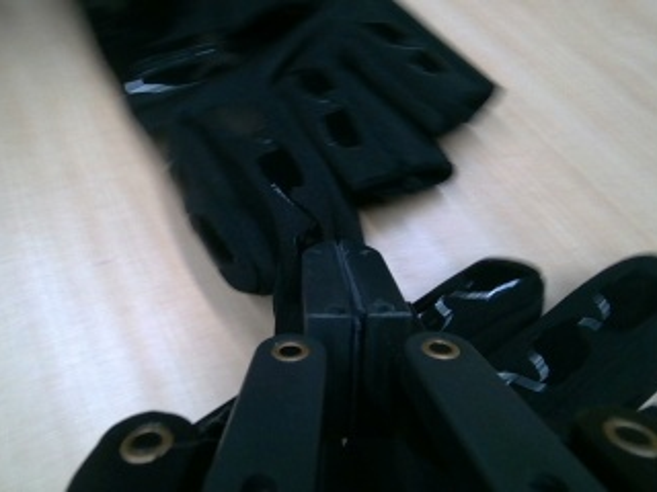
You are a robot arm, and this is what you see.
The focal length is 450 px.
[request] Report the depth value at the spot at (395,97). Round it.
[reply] 14 centimetres
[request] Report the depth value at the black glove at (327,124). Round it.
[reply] 12 centimetres
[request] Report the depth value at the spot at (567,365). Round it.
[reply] 9 centimetres
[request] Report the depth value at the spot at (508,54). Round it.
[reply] 16 centimetres
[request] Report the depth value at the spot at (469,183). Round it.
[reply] 14 centimetres
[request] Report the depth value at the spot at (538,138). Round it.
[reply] 15 centimetres
